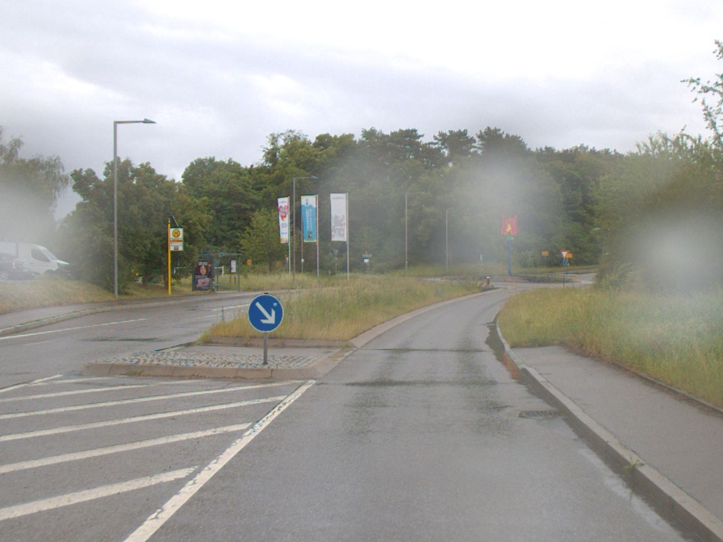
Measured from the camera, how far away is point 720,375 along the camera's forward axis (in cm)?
1100

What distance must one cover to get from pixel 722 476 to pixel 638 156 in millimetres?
37417

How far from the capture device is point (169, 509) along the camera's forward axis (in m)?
6.35

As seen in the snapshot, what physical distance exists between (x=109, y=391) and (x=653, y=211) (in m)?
32.6

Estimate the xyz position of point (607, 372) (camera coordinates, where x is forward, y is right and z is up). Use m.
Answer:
(14.58, 3.79, -1.49)

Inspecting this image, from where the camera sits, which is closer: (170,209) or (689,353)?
(689,353)

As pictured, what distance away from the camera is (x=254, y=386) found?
13455 mm

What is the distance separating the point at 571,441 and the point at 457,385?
486 centimetres

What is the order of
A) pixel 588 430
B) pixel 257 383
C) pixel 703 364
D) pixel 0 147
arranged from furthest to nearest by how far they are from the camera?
pixel 0 147, pixel 257 383, pixel 703 364, pixel 588 430

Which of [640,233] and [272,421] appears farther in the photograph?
[640,233]

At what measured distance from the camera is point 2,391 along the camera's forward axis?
41.2 ft

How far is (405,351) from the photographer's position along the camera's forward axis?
1590 centimetres

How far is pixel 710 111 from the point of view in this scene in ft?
89.8

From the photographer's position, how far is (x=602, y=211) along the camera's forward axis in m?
40.1

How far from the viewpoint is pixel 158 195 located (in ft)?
165

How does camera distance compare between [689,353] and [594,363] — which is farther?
[594,363]

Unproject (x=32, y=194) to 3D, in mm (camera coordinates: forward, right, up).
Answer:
(62907, -21155, 4679)

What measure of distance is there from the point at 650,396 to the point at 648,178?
30703mm

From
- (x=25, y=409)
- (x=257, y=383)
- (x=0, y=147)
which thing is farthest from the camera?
(x=0, y=147)

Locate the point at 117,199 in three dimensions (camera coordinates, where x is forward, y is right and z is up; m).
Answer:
(46.30, -11.62, 3.24)

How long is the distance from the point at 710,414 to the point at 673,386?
2.26 m

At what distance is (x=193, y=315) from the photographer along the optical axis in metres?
15.7

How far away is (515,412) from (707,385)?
7.61 ft
